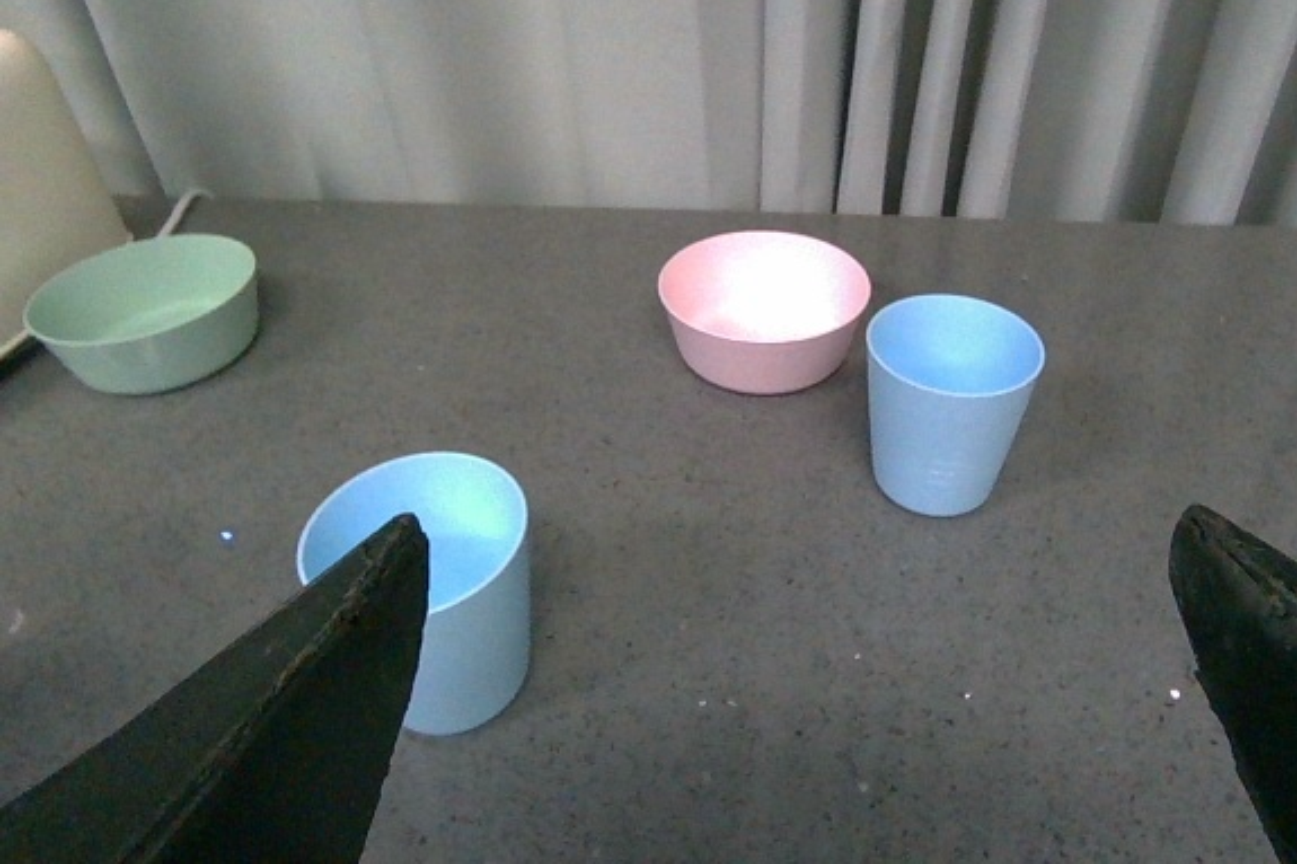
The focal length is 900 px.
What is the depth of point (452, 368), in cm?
52.3
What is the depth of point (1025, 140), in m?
0.654
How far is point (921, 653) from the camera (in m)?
0.356
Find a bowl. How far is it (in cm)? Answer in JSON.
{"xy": [763, 305], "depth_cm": 55.9}
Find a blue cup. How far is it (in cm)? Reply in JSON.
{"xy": [955, 362], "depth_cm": 43.5}
